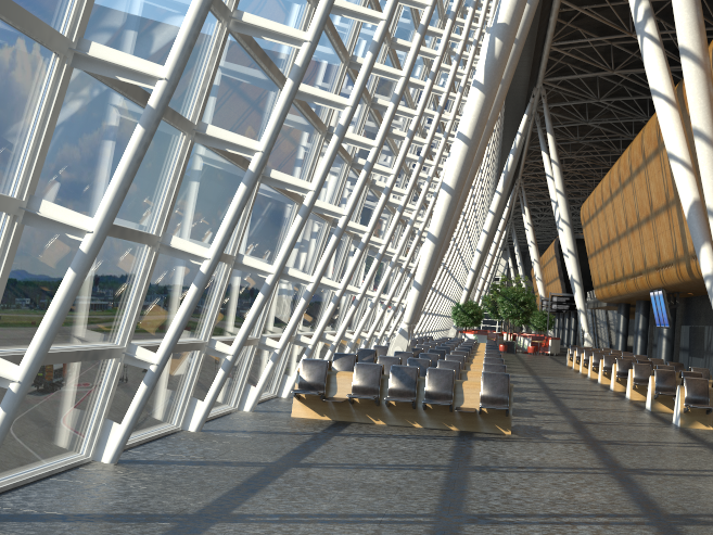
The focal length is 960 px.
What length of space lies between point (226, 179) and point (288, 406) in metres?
5.82

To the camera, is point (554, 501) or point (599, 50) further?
point (599, 50)

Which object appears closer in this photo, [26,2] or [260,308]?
[26,2]

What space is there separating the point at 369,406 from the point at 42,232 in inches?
307

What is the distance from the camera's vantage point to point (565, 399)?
69.1 feet

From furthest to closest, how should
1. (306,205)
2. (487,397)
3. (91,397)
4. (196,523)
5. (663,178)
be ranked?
(663,178) → (487,397) → (306,205) → (91,397) → (196,523)

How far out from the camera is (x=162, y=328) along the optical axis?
33.8 ft

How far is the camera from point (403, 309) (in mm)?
30480

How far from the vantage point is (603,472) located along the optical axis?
1060cm

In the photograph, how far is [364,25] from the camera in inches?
598

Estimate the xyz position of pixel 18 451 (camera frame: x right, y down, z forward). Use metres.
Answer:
(-2.76, 1.51, 7.80)

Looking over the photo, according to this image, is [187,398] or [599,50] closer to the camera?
[187,398]

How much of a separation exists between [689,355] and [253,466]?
27641 millimetres

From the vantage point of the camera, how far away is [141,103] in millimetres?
7904

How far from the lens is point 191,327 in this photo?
1131cm

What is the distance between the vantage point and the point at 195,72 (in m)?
9.03

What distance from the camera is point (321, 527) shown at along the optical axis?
6969 mm

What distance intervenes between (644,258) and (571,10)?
18.2 m

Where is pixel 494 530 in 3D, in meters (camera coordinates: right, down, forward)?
(1.06, 2.03, 7.27)

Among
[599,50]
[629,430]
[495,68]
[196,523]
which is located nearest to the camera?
[196,523]

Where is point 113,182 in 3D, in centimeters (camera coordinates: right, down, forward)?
(-162, -56, 645)

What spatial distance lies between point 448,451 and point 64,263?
18.5ft

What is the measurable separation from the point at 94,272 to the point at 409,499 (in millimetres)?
3345
